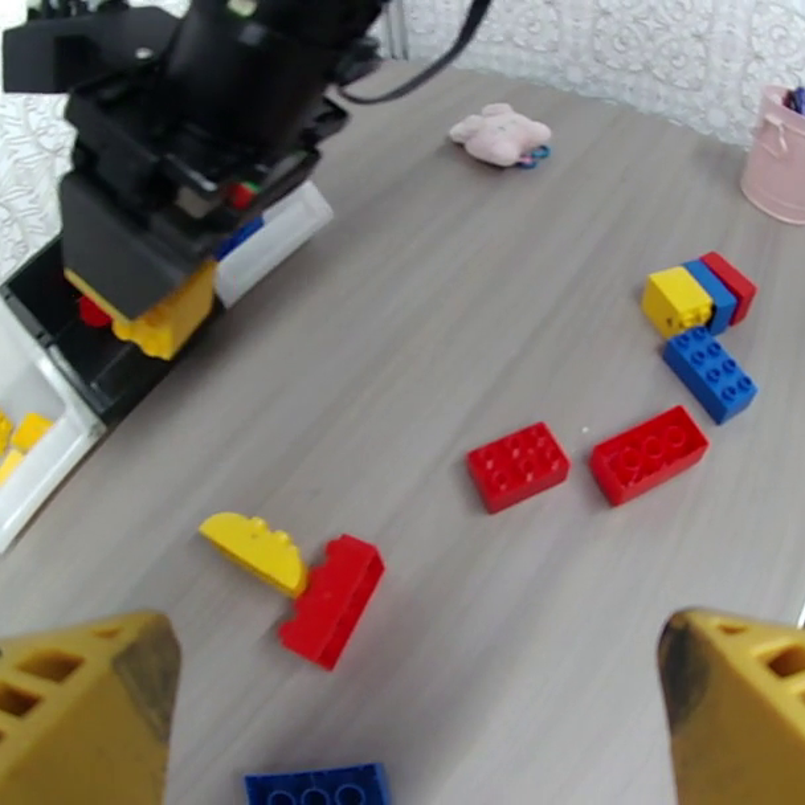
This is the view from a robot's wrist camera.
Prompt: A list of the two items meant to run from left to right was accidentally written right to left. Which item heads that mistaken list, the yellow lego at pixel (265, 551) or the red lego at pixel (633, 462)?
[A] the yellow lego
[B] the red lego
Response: B

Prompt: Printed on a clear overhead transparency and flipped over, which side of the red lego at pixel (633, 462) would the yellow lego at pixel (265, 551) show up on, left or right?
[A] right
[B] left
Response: A

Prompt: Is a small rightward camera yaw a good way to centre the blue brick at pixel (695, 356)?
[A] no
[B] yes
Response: B

